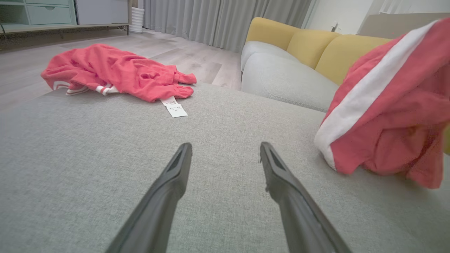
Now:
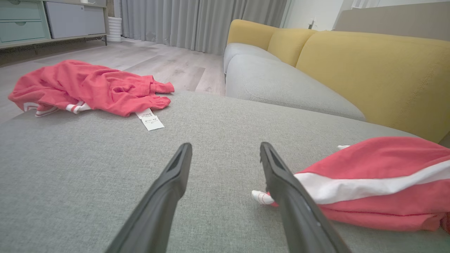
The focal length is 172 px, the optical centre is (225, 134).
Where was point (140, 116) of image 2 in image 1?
[164, 103]
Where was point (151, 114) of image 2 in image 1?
[175, 102]
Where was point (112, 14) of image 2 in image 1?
[136, 4]
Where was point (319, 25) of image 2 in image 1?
[343, 29]
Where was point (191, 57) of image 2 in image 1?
[209, 53]
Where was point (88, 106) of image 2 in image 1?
[116, 89]
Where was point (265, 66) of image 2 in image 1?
[284, 66]
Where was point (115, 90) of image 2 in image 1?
[142, 76]
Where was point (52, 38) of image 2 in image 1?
[77, 24]
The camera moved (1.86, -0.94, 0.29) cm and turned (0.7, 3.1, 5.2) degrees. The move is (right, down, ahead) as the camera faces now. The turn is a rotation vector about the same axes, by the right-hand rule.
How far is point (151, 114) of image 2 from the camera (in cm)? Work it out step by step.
In image 1: (175, 102)
Lens distortion: small
Without the rotation = (175, 102) rotated by (-0.7, -3.1, -5.2) degrees = (162, 109)
Shift in x = 162 − 151 = 11 px
Pixels from centre = 162 − 225 = -63 px
Depth = (focal length × move right − pixels from centre × move ahead) ÷ shift = (172 × 1.86 − (-63) × 0.29) ÷ 11 = (319.92 − (-18.27)) ÷ 11 = 338.19 ÷ 11 = 30.7 cm
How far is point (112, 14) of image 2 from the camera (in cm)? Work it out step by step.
In image 1: (136, 4)
Lens distortion: too large to triangulate
Estimated depth ≈ 261.4 cm
